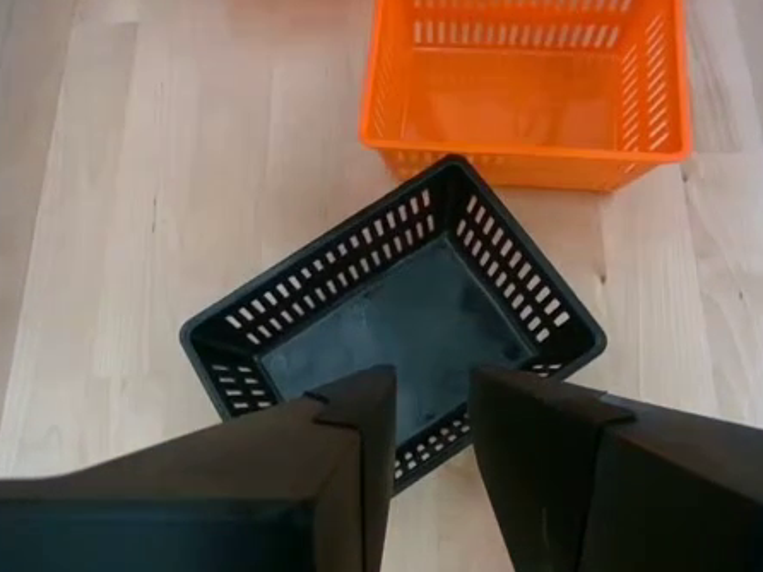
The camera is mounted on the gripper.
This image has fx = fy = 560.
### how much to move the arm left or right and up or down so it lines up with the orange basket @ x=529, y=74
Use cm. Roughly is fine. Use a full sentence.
The end effector points straight at the orange basket @ x=529, y=74 after shifting 8 centimetres to the right and 7 centimetres up.

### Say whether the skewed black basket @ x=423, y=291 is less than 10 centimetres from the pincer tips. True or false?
false

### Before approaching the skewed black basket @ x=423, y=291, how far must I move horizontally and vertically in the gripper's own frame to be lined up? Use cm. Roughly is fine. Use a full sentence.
In the gripper's own frame, pointing the fingers straight at the skewed black basket @ x=423, y=291 calls for a shift of 1 centimetre to the right and 4 centimetres down.

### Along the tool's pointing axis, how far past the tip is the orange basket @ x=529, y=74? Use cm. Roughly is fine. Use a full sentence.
Depth-wise, along the approach, the orange basket @ x=529, y=74 lies in front of the fingers by 27 centimetres.

